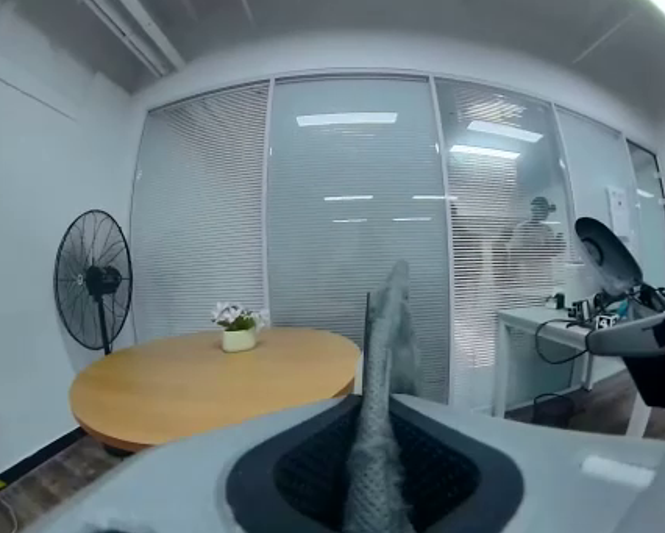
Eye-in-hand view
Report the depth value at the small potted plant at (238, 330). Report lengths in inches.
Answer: 33.8 in
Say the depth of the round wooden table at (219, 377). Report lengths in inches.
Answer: 23.8 in
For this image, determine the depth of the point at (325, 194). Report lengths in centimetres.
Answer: 136.1 cm
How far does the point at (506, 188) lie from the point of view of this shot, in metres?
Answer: 1.278 m
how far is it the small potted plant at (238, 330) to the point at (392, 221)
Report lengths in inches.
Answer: 38.9 in
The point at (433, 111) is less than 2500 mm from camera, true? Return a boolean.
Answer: True
